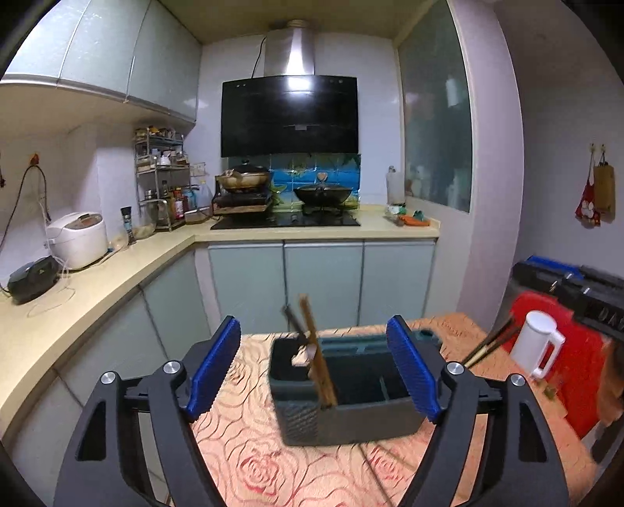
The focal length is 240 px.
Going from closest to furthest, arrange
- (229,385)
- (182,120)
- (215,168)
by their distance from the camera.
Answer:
(229,385)
(182,120)
(215,168)

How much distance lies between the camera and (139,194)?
1.054 meters

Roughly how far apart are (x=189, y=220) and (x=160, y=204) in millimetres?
216

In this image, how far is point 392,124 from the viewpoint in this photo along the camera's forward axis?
1.375 meters

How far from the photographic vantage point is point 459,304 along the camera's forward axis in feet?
2.942

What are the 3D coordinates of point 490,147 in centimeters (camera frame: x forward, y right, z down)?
(66.6, 69.4, -43.4)

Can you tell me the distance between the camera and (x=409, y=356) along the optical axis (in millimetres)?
85

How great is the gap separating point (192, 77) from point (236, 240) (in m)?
1.218

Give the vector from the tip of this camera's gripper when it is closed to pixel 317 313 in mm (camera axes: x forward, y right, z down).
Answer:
(1071, 32, 243)

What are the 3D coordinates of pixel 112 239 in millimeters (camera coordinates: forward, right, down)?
(841, -934, -91)

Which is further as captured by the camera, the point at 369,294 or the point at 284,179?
the point at 284,179

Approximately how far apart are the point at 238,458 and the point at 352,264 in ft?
3.127

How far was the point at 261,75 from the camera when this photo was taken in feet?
3.978

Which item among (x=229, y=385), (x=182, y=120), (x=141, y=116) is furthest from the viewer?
(x=182, y=120)

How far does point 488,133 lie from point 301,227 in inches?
36.55

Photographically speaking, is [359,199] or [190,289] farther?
[359,199]

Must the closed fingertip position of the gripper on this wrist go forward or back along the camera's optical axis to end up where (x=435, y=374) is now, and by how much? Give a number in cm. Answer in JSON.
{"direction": "back", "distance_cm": 6.2}

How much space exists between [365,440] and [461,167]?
101.7 cm

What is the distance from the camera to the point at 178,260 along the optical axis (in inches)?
35.82

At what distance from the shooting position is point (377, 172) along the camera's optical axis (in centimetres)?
149.2

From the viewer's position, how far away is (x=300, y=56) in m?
1.128

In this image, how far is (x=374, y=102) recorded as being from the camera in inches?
52.06

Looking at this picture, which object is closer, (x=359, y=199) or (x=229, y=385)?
(x=229, y=385)

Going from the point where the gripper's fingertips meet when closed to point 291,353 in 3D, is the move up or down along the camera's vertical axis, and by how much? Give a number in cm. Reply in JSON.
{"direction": "down", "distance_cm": 8.5}

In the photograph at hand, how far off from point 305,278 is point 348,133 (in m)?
0.899

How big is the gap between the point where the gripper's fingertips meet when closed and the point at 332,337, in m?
0.165

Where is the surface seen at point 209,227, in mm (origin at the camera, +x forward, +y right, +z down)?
(1157, -524, -160)
